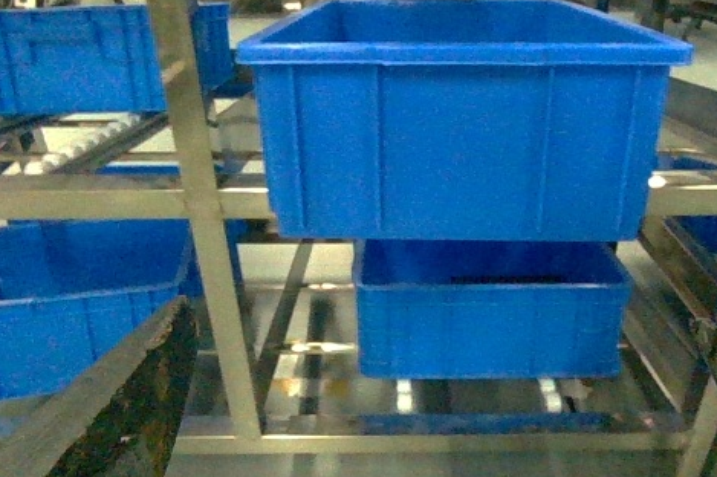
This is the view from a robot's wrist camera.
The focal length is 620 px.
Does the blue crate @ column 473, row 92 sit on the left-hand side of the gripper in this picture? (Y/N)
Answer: N
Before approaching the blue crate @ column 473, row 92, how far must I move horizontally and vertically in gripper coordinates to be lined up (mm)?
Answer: right: 45mm; down: 118mm
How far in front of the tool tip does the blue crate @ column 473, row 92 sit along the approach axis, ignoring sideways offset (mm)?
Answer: about 376mm
